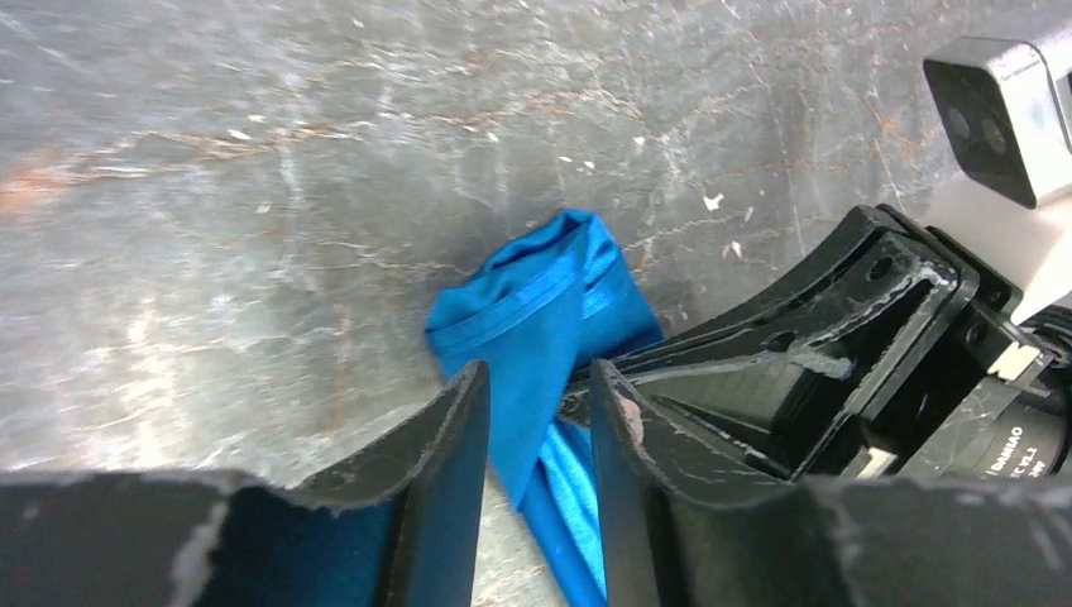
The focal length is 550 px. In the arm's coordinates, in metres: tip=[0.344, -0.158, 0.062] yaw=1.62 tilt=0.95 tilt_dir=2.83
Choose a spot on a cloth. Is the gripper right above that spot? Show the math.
Cloth: pixel (549, 310)
Spot straight below the gripper: (473, 355)
Error right in the image: about 0.015 m
Error up in the image: about 0.017 m
Image right, in the arm's axes = (cos(yaw), sin(yaw)) = (cos(1.62), sin(1.62)) = (-0.049, 0.999)
Image up, in the arm's axes = (-sin(yaw), cos(yaw)) = (-0.999, -0.049)
Move = error right * image right + error up * image up = 0.015 * (-0.049, 0.999) + 0.017 * (-0.999, -0.049) = (-0.018, 0.014) m
Goal = tip + move = (0.344, -0.158) + (-0.018, 0.014) = (0.326, -0.144) m
Length of the move = sqrt((-0.018)^2 + 0.014^2) = 0.023 m
Lined up (within 0.02 m)? 0.023 >= 0.02, so no
